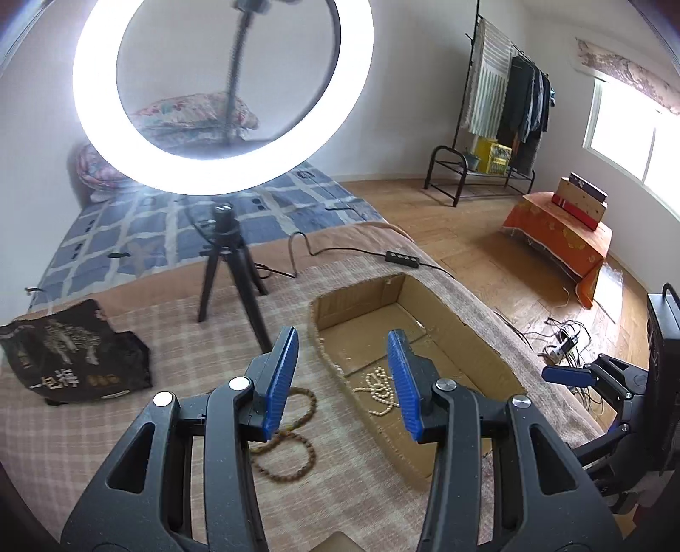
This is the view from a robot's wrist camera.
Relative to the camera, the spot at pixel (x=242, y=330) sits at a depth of 0.35 m.
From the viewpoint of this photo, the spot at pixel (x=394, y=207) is 1.55 m away.
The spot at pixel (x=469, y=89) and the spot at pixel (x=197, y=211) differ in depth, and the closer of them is the spot at pixel (x=197, y=211).
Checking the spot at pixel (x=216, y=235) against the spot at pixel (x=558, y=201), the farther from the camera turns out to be the spot at pixel (x=558, y=201).
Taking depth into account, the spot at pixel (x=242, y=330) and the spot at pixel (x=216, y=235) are 0.16 m apart.
